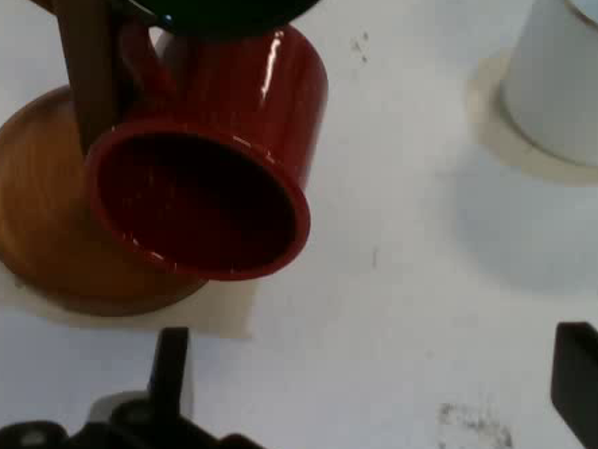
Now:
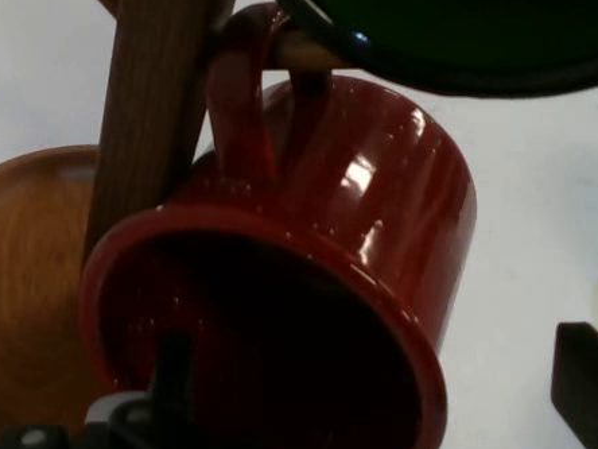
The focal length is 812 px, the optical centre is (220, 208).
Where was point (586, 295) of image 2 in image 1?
[460, 92]
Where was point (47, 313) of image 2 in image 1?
[75, 207]
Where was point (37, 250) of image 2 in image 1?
[56, 167]
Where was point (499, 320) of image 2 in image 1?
[394, 128]
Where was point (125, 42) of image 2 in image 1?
[65, 31]
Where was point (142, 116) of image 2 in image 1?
[90, 72]
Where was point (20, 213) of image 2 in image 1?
[37, 145]
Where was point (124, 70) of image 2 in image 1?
[70, 47]
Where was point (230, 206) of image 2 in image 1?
[152, 117]
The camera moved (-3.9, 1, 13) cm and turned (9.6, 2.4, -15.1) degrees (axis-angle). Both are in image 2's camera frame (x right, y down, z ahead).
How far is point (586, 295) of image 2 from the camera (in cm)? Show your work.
Same point in image 1: (460, 92)
Lens distortion: small
Without the rotation = (460, 92) rotated by (-9.6, -2.4, 15.1) degrees = (427, 289)
Parallax in x = 427 - 586 = -159 px
Pixels from centre = 427 - 220 = 207 px
Depth = (focal length * move right - pixels from centre * move ahead) / parallax = (812 * (-3.9) - 207 * 13) / (-159) = (-3166.8 - 2691) / (-159) = -5857.8 / (-159) = 36.8 cm
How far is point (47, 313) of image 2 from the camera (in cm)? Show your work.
Same point in image 1: (75, 207)
Lens distortion: small
Without the rotation = (75, 207) rotated by (-9.6, -2.4, 15.1) degrees = (26, 300)
Parallax in x = 26 - 47 = -21 px
Pixels from centre = 26 - 220 = -194 px
Depth = (focal length * move right - pixels from centre * move ahead) / parallax = (812 * (-3.9) - (-194) * 13) / (-21) = (-3166.8 - (-2522)) / (-21) = -644.8 / (-21) = 30.7 cm
